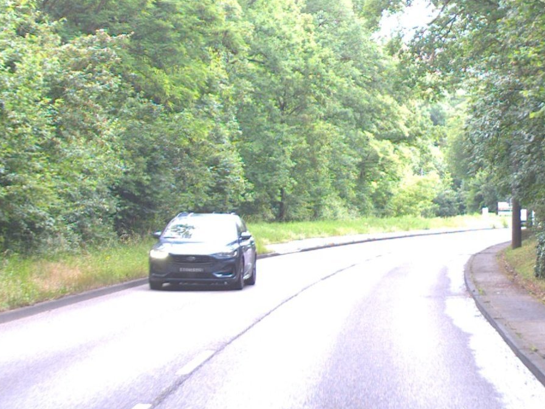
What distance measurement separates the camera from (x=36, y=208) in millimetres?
34908

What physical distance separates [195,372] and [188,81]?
39.4 m

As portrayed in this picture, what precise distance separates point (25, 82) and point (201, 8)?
24778 millimetres

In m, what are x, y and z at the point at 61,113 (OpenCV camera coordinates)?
(-3.47, -1.48, 34.44)

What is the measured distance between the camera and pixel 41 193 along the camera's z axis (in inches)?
1383

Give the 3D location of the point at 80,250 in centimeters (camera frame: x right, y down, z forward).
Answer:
(-362, 85, 3941)

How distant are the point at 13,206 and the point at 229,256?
22.1 ft

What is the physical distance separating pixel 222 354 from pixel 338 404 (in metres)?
5.63

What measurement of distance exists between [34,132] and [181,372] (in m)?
14.1

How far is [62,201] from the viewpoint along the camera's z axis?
34774 mm

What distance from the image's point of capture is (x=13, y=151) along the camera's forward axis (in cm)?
3303

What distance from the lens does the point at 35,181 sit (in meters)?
34.3

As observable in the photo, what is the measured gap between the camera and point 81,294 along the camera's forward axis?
33697 millimetres

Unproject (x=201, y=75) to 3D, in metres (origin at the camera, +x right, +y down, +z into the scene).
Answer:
(-1.99, -3.60, 58.84)

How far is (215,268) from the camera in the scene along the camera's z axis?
1598 inches

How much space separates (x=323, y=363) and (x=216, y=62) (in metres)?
39.1

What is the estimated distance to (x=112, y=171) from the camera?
145 ft

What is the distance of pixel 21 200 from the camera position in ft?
114
